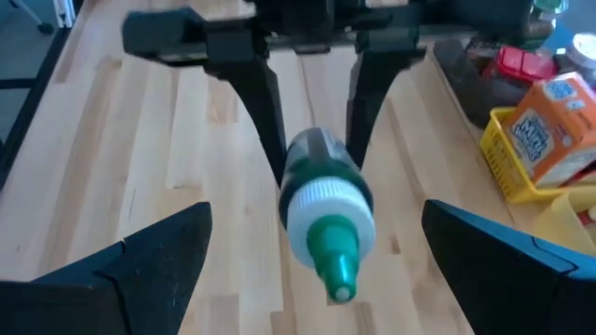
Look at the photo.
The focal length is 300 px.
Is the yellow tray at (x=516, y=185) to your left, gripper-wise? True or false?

false

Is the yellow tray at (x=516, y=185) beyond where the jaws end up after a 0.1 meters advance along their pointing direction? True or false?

true

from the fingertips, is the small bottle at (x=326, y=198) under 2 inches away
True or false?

true

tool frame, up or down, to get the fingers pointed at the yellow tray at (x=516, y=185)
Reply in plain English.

To aim directly at the yellow tray at (x=516, y=185), the end effector must shift, in its own frame, down.

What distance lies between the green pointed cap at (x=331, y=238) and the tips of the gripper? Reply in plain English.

The green pointed cap at (x=331, y=238) lies roughly 2.6 centimeters from the fingertips.

